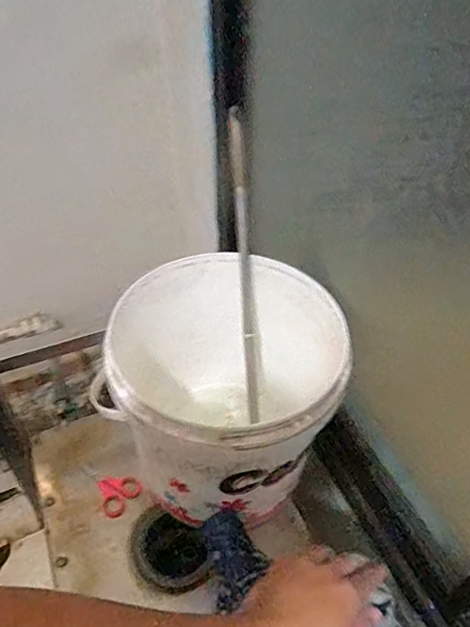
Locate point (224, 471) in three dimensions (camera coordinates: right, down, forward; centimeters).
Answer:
(-1.2, 19.1, 60.0)

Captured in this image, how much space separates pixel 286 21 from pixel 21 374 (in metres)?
0.987

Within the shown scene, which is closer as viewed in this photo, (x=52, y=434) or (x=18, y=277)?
(x=52, y=434)

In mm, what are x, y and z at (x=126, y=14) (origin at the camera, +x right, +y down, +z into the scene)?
(-190, -523, 868)

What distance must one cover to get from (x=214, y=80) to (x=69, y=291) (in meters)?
0.580

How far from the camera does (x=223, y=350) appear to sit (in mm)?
859

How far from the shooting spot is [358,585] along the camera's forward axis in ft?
1.494

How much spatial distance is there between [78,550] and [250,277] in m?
0.479

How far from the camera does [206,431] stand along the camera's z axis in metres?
0.532

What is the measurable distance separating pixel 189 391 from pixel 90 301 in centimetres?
42.4

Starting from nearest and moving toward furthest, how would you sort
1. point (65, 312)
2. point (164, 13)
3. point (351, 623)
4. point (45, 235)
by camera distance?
1. point (351, 623)
2. point (164, 13)
3. point (45, 235)
4. point (65, 312)

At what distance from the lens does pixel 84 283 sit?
115.4cm

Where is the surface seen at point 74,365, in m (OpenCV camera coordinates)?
(-0.412, 0.132, 1.274)

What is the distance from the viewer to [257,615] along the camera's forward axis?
40.8cm

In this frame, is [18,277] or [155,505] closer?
[155,505]

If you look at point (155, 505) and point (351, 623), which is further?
point (155, 505)

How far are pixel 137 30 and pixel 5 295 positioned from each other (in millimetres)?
599

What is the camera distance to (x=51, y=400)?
4.287 ft

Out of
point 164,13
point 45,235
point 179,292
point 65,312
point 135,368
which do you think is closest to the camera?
point 179,292

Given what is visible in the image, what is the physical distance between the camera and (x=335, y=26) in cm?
67.2

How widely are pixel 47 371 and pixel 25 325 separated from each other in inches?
6.40

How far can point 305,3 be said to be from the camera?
0.645 metres

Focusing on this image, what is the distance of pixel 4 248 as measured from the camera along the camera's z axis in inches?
39.87
